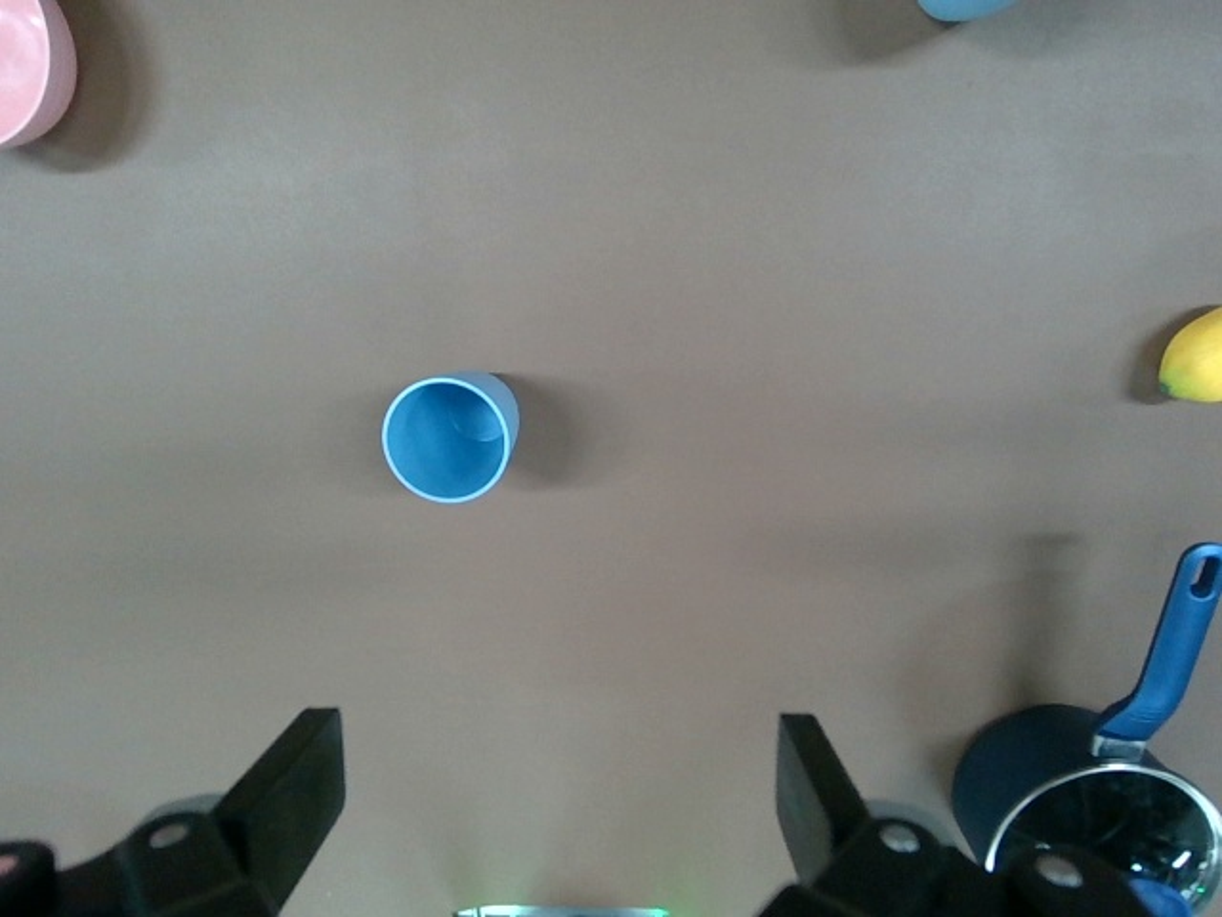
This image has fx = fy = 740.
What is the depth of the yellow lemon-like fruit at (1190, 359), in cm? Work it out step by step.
True size ≈ 5.1 cm
Edges: (1190, 323), (1190, 400)
Apparent size = 400 - 323 = 77 px
Depth = focal length · true size / apparent size = 740 · 5.1 / 77 = 49.0 cm
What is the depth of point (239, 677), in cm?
62.3
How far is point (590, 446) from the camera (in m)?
0.557
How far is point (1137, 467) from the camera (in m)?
0.545
